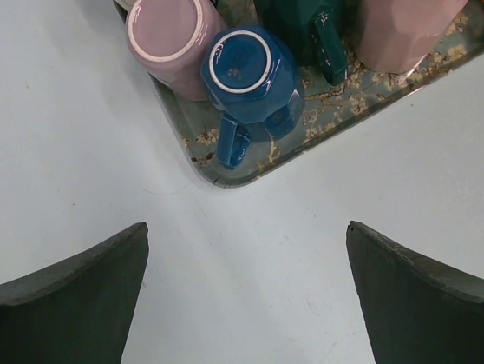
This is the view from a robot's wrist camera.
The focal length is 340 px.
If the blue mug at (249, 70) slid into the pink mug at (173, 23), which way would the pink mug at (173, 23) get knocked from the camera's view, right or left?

left

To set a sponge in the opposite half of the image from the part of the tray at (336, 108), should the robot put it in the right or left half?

left

